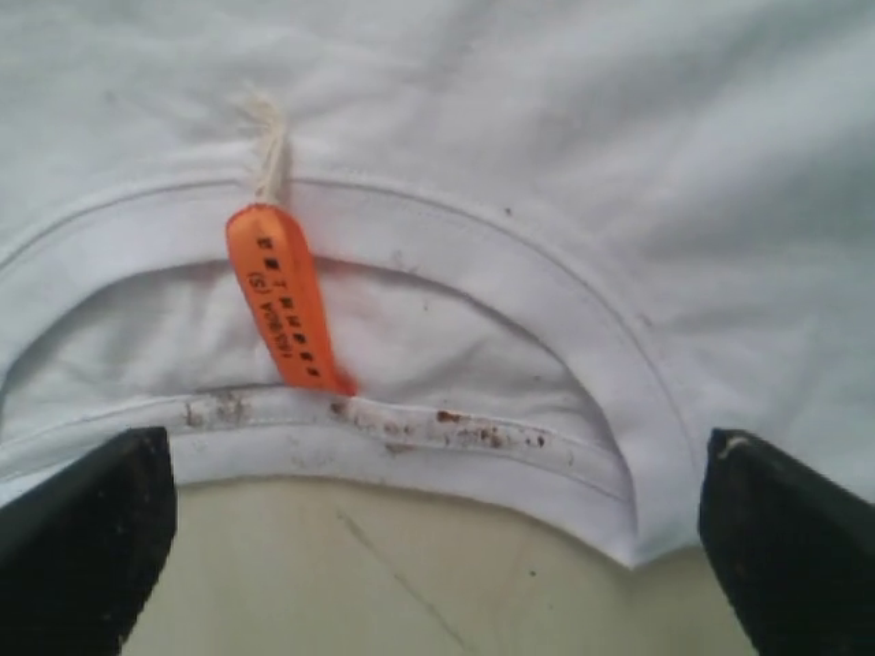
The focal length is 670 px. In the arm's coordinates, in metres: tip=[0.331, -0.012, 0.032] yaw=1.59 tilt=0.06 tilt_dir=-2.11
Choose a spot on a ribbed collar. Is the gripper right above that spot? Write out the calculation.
Ribbed collar: pixel (453, 453)
Going straight down, the gripper lands at: (450, 372)
Offset right in the picture ~ 0.001 m
Offset up in the picture ~ -0.023 m
Picture right, in the arm's axes = (cos(yaw), sin(yaw)) = (cos(1.59), sin(1.59)) = (-0.019, 1.000)
Picture up, in the arm's axes = (-sin(yaw), cos(yaw)) = (-1.000, -0.019)
Move = offset right * picture right + offset up * picture up = 0.001 * (-0.019, 1.000) + (-0.023) * (-1.000, -0.019) = (0.023, 0.001) m
Target = tip + move = (0.331, -0.012) + (0.023, 0.001) = (0.354, -0.011) m
Length of the move = sqrt(0.023**2 + 0.001**2) = 0.023 m
Lined up (within 0.02 m)? 0.023 >= 0.02, so no
